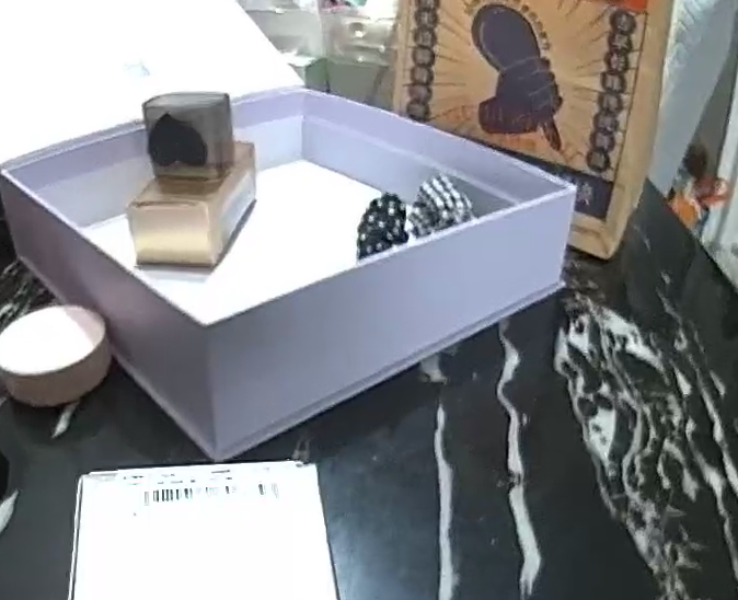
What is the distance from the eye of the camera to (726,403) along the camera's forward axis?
0.967 ft

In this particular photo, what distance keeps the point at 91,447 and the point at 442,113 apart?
0.289 meters

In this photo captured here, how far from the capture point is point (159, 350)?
0.240 m

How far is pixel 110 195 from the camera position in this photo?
0.392 metres

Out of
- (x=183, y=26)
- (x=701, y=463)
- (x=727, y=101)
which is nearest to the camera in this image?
(x=701, y=463)

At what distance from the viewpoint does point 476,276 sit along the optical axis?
30.1cm

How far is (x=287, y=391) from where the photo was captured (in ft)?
0.801

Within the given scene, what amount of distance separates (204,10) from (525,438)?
0.384 metres

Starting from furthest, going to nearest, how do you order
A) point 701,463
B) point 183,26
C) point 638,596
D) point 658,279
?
1. point 183,26
2. point 658,279
3. point 701,463
4. point 638,596

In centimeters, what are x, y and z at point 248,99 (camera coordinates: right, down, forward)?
(-7.4, -13.8, 43.9)

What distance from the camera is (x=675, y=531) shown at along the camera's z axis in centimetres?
22.5

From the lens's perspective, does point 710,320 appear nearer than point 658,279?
Yes

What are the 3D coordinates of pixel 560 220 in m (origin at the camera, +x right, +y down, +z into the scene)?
(0.098, -0.044, 0.336)

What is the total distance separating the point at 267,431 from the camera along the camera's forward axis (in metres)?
0.245

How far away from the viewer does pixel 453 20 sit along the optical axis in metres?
0.382

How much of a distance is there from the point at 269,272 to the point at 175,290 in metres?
0.050

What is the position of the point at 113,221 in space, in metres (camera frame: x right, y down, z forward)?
(-0.154, -0.053, 0.396)

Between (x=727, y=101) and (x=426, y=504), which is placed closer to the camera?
(x=426, y=504)

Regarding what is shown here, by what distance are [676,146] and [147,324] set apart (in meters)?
0.598

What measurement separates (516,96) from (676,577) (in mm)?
277

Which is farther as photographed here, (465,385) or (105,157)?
(105,157)

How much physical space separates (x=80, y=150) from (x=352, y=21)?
271 millimetres

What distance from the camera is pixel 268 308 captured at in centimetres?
22.1
